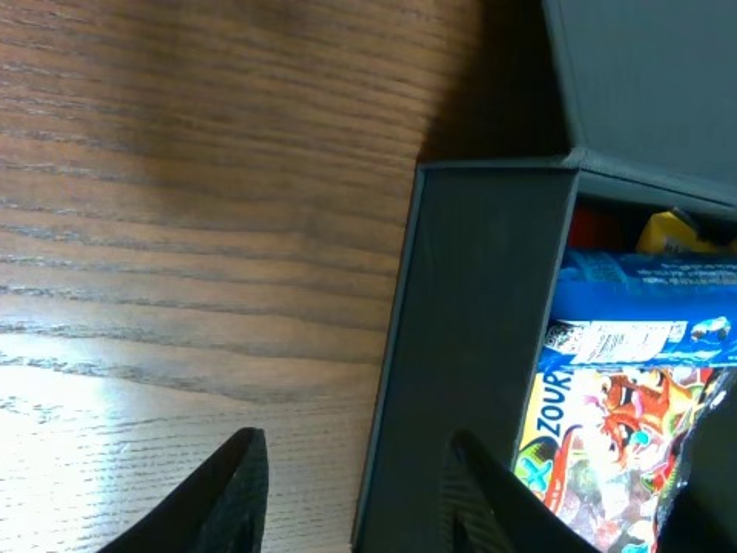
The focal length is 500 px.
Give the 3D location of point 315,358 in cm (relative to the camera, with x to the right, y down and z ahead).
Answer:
(-2.2, 3.4, 20.6)

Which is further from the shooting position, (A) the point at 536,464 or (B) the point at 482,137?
(B) the point at 482,137

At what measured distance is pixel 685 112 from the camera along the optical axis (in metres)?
0.167

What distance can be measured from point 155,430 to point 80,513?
0.040 meters

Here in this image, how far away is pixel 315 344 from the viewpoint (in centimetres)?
20.5

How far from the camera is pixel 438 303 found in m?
0.192

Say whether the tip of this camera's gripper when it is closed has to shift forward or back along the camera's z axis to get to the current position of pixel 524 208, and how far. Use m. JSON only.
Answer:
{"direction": "forward", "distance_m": 0.060}

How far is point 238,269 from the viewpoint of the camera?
186 mm

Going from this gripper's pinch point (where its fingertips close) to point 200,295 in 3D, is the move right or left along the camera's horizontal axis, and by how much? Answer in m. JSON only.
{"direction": "left", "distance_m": 0.058}

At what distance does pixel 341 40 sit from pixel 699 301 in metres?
0.158

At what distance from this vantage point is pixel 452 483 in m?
0.086

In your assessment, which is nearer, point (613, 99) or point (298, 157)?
point (613, 99)

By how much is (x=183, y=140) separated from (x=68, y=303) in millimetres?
67

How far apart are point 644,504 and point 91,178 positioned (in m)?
0.258

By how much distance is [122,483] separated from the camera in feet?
0.602

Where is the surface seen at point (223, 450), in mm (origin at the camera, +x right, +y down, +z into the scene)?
(-24, 29, 81)

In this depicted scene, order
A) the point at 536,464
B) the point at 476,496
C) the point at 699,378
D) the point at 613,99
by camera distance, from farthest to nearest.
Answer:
the point at 699,378 → the point at 536,464 → the point at 613,99 → the point at 476,496

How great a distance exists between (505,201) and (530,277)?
2.7 cm

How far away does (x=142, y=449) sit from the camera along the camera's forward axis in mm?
184

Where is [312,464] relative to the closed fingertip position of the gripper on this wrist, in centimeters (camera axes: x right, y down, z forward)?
(-2.0, 4.8, 12.1)

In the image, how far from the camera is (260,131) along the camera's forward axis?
0.586 ft

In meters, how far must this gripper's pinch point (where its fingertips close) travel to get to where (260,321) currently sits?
0.107

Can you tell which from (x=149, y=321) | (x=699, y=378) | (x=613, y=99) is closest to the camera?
(x=613, y=99)

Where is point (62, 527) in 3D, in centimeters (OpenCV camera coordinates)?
(-11.3, 9.2, 17.8)

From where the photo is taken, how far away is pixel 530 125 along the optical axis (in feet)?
0.747

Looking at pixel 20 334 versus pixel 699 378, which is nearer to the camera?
pixel 20 334

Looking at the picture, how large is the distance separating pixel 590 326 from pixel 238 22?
0.154 m
